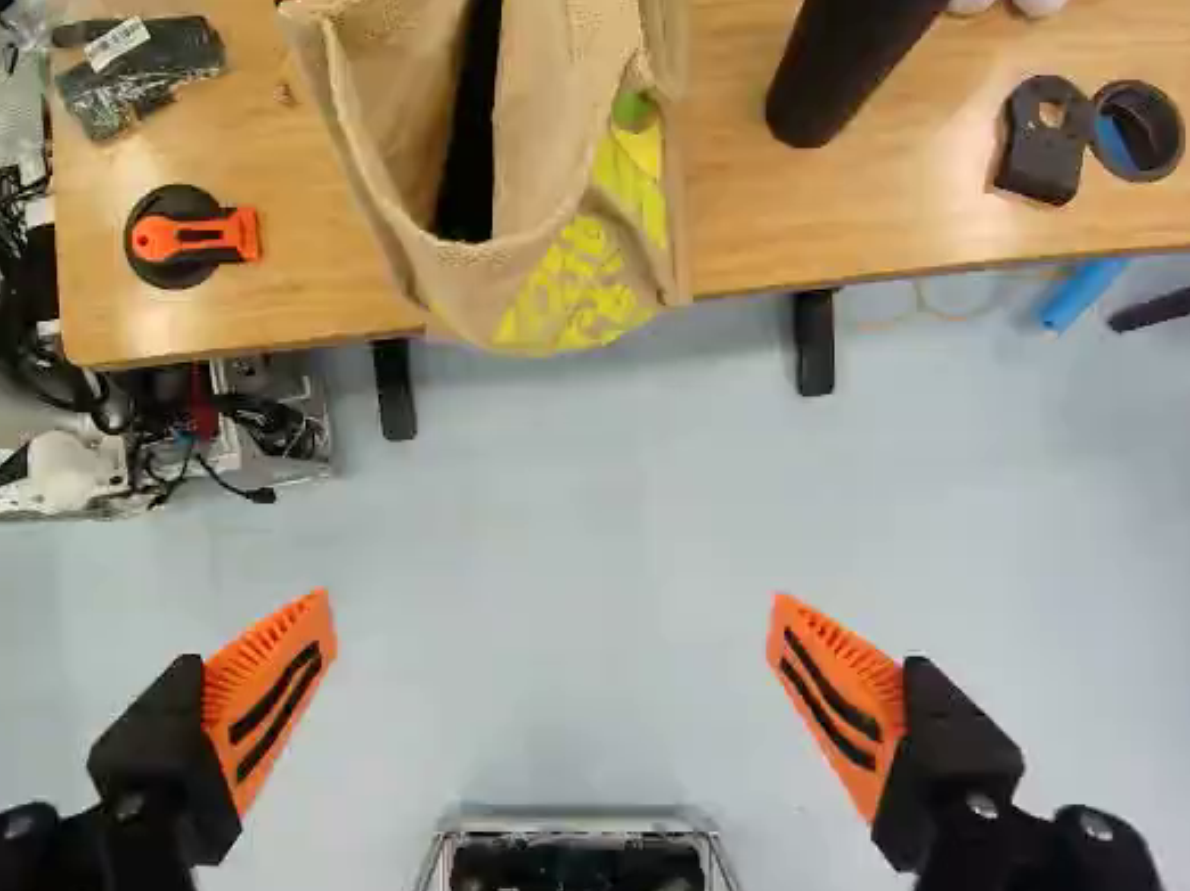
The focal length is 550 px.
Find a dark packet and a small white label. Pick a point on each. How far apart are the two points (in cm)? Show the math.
Dark packet: at (147, 92), depth ≈ 45.0 cm
Small white label: at (115, 42), depth ≈ 44.7 cm
Difference in the image plane ≈ 5.1 cm
Depth difference = 45.0 - 44.7 = 0.3 cm
Total distance = √(difference in the image plane² + depth difference²) = √(5.1² + 0.3²) = 5.1 cm
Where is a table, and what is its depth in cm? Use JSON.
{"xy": [739, 226], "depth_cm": 44.5}
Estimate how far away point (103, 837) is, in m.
0.10
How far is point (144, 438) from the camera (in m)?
0.76
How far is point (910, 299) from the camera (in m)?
1.10
